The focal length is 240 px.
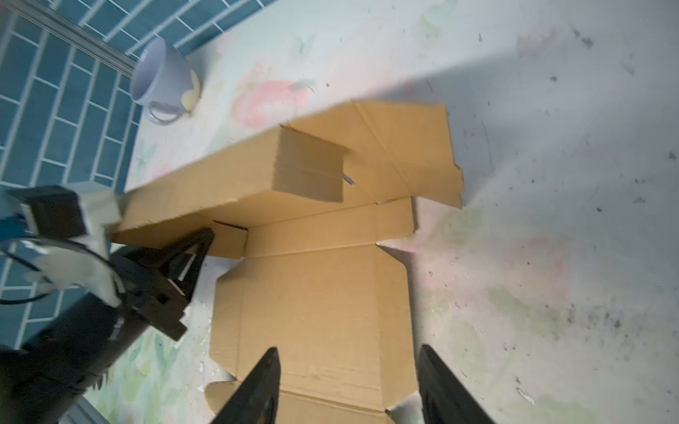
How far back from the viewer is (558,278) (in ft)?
0.57

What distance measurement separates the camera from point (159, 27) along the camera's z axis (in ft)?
1.74

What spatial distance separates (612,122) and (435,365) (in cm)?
22.5

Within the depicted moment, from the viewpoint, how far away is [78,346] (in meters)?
0.18

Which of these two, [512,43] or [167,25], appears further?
[167,25]

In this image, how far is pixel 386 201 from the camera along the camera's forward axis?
24.3 centimetres

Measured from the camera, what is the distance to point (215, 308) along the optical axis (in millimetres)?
330

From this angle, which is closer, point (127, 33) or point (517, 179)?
point (517, 179)

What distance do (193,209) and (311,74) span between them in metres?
0.28

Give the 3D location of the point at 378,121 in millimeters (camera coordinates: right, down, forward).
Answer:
(18, -50, 127)

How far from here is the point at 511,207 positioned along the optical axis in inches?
7.71

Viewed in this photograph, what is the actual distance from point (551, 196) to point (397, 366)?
180 millimetres

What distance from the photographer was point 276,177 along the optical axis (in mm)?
122

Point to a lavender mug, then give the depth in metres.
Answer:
(162, 80), 0.412 metres

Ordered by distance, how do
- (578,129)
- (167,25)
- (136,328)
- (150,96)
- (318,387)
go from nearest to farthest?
(578,129), (136,328), (318,387), (150,96), (167,25)

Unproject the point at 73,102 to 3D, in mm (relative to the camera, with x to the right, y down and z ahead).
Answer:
(-636, -263, 559)

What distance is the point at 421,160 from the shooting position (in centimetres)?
15.6

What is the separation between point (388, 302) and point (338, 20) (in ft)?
1.17
